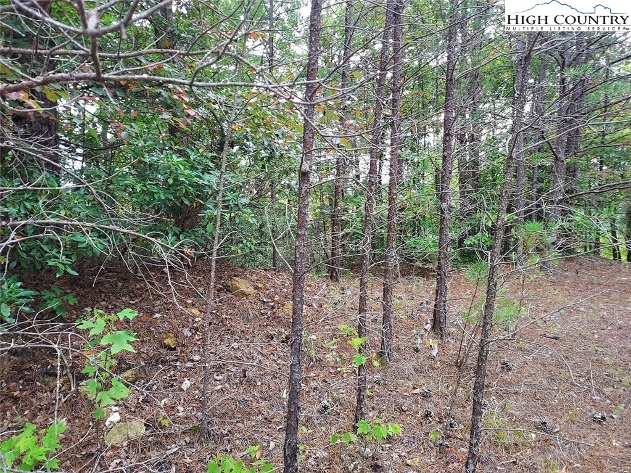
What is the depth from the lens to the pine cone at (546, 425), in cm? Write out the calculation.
Edges: (534, 420), (558, 431)
Physical span across the view ≈ 17.0 cm
Apparent span = √((558 - 534)² + (431 - 420)²) = 26 px
Focal length ≈ 440 px
Distance from the camera = focal length · physical span / apparent span = 440 · 17.0 / 26 = 287.7 cm
